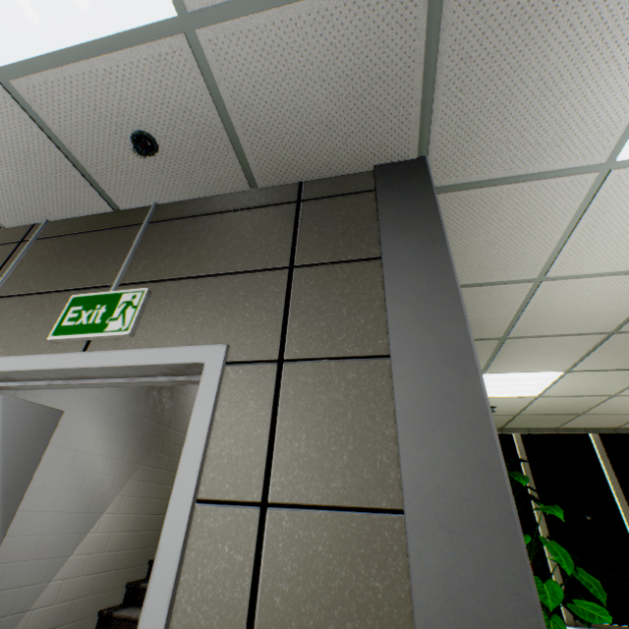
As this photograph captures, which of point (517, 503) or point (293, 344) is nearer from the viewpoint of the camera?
point (293, 344)

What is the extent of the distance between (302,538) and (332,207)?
1.48 metres

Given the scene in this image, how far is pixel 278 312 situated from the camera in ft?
4.63

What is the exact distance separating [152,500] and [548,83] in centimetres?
520

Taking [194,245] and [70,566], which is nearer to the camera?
[194,245]

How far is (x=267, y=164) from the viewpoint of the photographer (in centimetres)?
183

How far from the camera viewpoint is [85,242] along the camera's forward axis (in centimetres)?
204

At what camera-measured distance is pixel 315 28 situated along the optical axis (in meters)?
1.31

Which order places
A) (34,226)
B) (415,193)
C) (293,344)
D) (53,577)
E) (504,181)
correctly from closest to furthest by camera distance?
(293,344), (415,193), (504,181), (34,226), (53,577)

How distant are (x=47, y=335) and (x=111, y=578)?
3.19m

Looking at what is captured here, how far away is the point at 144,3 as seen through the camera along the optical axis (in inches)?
49.9

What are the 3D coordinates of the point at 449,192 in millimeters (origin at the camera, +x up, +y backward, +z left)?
(750, -1929, -829)

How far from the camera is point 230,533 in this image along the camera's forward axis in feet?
3.22

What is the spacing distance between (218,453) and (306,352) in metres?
0.48

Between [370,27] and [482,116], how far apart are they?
69cm

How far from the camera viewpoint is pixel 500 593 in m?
0.77

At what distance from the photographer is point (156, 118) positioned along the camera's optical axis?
5.38 feet

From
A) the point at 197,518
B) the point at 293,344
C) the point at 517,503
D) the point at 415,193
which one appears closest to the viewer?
the point at 197,518

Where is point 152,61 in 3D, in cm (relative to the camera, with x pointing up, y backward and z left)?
(115, -143, 74)

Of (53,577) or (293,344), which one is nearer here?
(293,344)

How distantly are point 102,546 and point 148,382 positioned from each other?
3009 mm

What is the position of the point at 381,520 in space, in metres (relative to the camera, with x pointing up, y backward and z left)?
(-0.60, -0.92, -0.20)

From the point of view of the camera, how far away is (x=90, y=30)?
1350 mm
